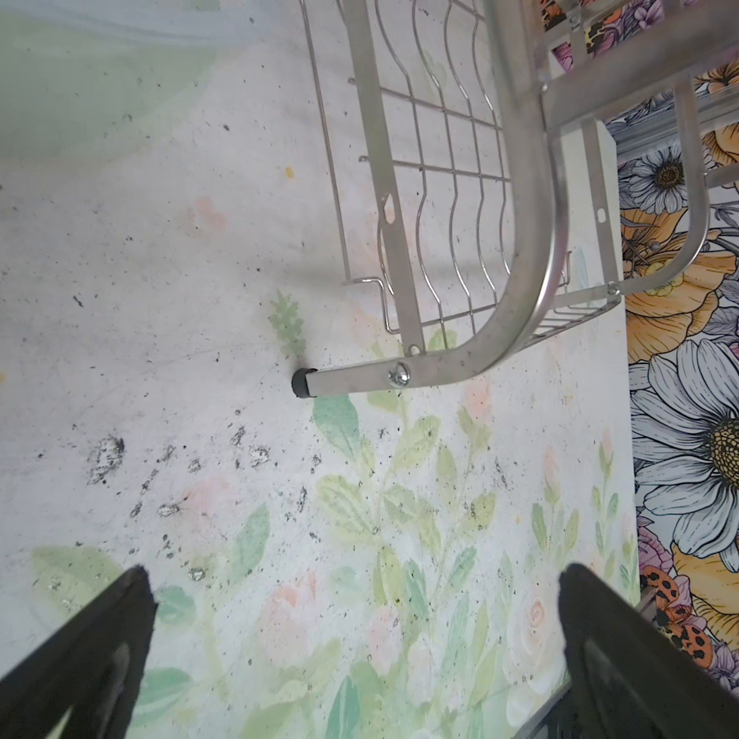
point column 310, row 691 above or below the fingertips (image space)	below
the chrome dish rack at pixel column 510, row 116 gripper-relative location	4.3 centimetres to the right, then 9.2 centimetres up, then 7.2 centimetres forward
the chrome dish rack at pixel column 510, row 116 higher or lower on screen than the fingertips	higher
